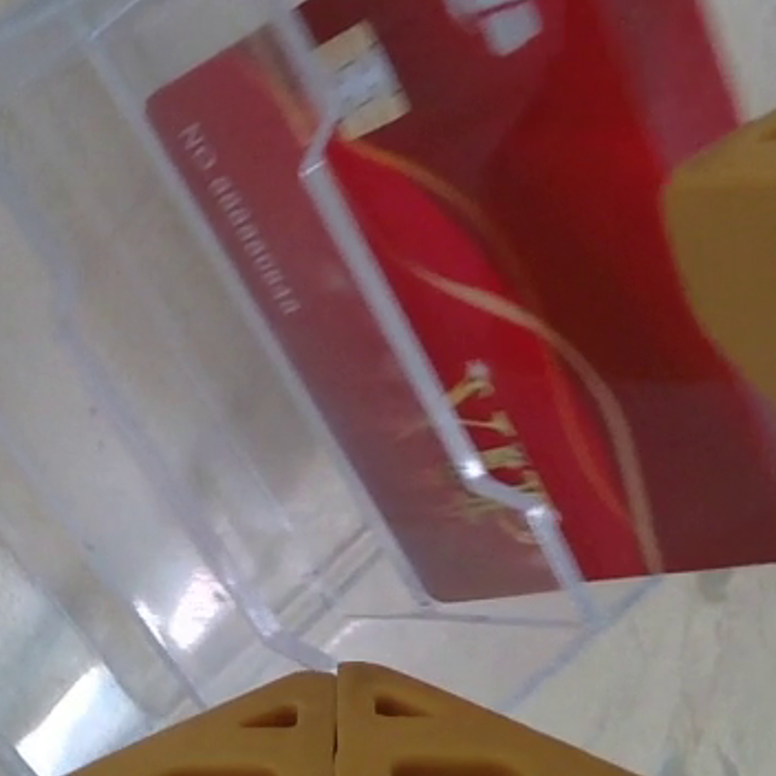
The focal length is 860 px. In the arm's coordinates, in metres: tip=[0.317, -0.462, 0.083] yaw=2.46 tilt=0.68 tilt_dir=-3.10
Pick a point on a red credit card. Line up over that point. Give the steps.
Red credit card: at (521, 56)
Going straight down, the gripper lands at: (145, 584)
Offset right in the image ≈ 0.014 m
Offset up in the image ≈ 0.068 m
Image right, in the arm's axes = (cos(yaw), sin(yaw)) = (cos(2.46), sin(2.46)) = (-0.777, 0.630)
Image up, in the arm's axes = (-sin(yaw), cos(yaw)) = (-0.630, -0.777)
Move = offset right × image right + offset up × image up = 0.014 × (-0.777, 0.630) + 0.068 × (-0.630, -0.777) = (-0.054, -0.044) m
Goal = tip + move = (0.317, -0.462) + (-0.054, -0.044) = (0.263, -0.506) m
Length of the move = √((-0.054)² + (-0.044)²) = 0.070 m
Lined up to begin with (within 0.02 m)? 0.070 ≥ 0.02, so no
